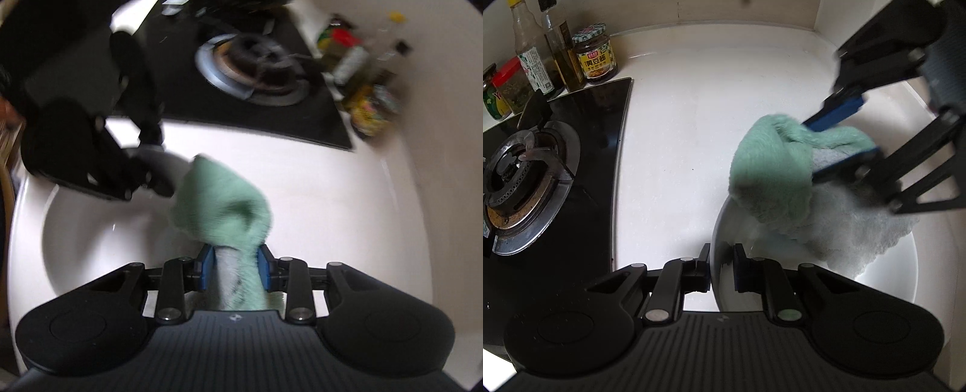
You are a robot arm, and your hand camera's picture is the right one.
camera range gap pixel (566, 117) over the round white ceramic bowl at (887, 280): 3.3in
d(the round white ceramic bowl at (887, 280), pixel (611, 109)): 15.8in
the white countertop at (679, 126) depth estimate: 10.3in
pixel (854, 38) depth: 5.0in
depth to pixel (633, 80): 12.2in
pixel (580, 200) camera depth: 8.1in
